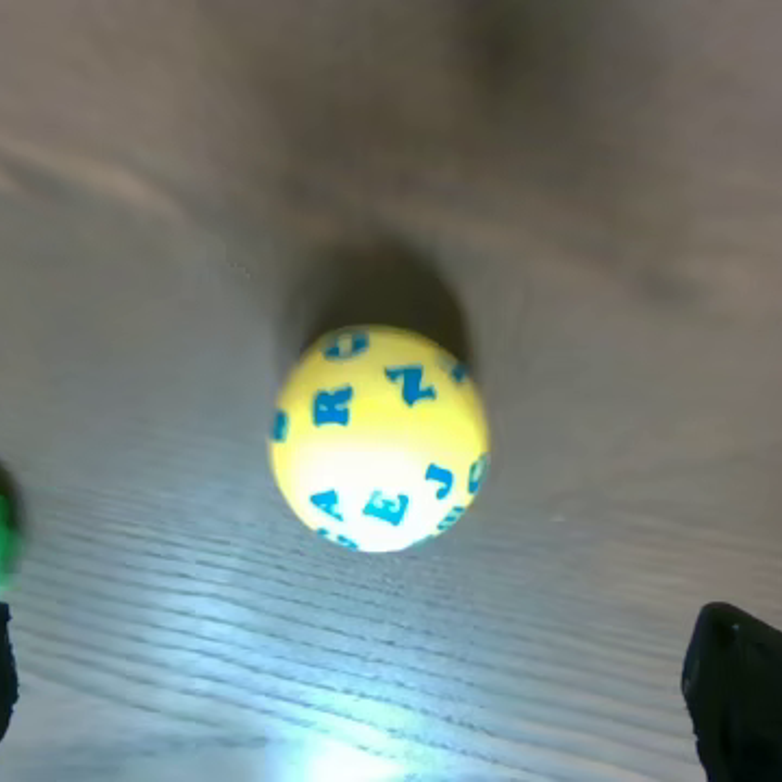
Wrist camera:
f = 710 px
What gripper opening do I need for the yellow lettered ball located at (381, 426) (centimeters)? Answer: 6 centimeters
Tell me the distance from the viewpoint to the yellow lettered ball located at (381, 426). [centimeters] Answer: 19 centimeters
